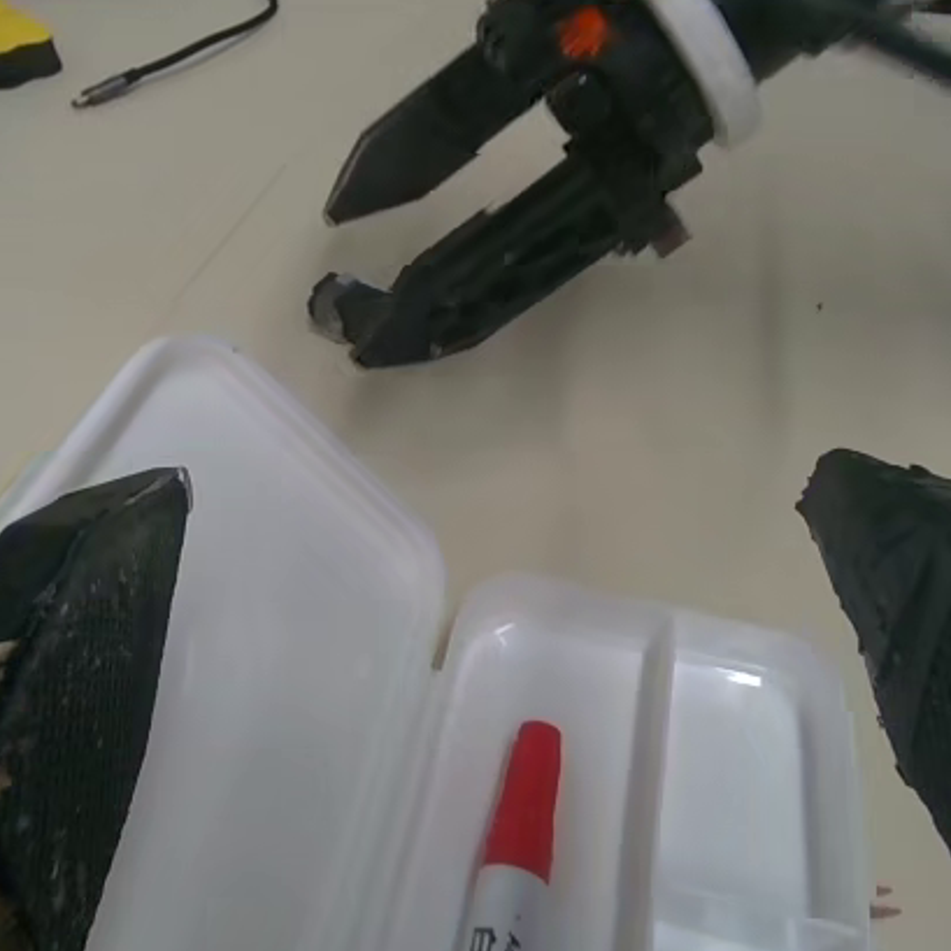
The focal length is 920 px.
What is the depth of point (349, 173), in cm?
27.3
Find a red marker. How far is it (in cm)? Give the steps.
Location: (510, 889)
Endpoints: (487, 843), (551, 856)
Apparent size = √((551 − 487)² + (856 − 843)²) = 65 px
True size ≈ 1.3 cm
Distance from the camera = focal length × true size ÷ apparent size = 920 × 1.3 ÷ 65 = 18.4 cm
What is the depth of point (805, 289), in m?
0.33
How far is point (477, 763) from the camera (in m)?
0.20
